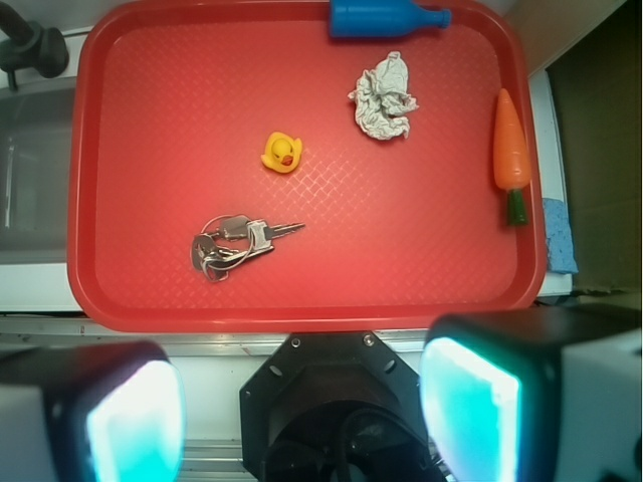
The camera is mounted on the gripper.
What's the distance between pixel [104, 232] and pixel [541, 285] (cm)? Leave out the unit. 39.1
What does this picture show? Seen from above, a red tray holds a blue bottle, a crumpled piece of paper, a toy carrot, a small yellow duck and a bunch of keys, with part of a gripper at the bottom of the view.
How far does pixel [62, 85] lie from the point of view of this shot (cm)? Leave out the unit. 30.4
Tell me how far it is between pixel [62, 85] and the tray at [152, 301]. Give it in cm. Leave out the unit. 23.2
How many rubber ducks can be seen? There is one rubber duck.
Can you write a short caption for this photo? A few small items spread out on a red tray beside a sink.
